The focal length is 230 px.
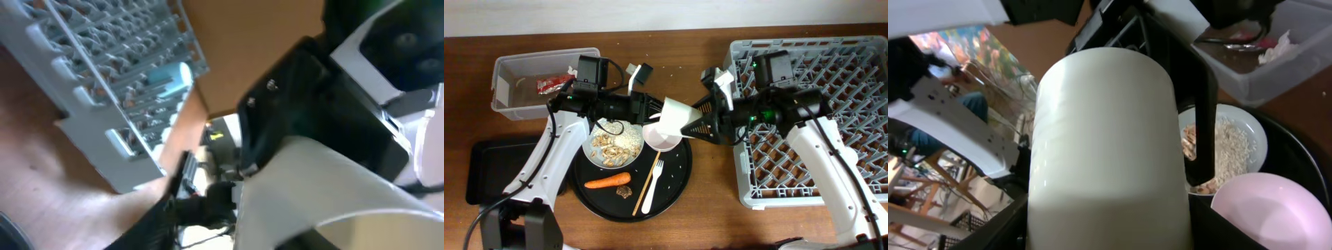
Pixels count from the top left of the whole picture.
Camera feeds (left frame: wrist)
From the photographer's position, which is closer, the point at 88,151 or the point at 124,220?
the point at 88,151

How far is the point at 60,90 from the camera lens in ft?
0.956

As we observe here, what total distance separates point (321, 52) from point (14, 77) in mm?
356

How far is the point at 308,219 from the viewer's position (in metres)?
0.066

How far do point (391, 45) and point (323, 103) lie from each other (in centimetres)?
4.8

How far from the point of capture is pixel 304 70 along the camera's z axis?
0.134 meters

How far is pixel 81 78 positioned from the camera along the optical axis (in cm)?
29.0

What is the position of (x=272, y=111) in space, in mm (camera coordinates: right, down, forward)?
(32, -9, 141)

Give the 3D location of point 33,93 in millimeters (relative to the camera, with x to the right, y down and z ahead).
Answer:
(-254, -43, 300)

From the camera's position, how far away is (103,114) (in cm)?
30.8

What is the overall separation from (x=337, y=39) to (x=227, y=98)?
0.808 m

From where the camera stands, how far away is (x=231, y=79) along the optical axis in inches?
35.33

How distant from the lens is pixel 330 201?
0.227 feet

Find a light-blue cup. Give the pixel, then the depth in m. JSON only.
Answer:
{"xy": [170, 79], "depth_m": 0.513}

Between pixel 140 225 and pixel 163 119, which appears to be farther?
pixel 163 119

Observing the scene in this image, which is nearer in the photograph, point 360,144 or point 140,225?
point 140,225

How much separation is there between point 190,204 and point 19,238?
1.005ft

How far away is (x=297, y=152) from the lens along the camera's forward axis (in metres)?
0.106
